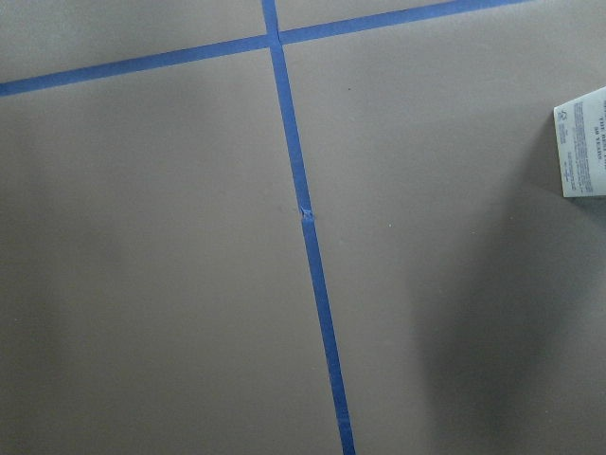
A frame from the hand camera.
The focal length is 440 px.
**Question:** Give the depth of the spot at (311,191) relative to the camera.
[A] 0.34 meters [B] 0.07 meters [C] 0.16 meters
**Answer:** A

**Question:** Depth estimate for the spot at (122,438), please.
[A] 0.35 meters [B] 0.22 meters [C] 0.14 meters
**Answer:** A

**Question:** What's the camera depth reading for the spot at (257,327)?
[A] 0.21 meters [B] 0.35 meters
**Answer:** B

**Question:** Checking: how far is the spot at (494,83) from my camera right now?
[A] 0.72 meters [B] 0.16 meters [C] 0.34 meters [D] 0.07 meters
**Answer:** C

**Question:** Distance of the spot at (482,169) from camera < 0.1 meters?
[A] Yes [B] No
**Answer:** B

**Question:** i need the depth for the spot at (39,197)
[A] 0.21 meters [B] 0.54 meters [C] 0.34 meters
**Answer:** C

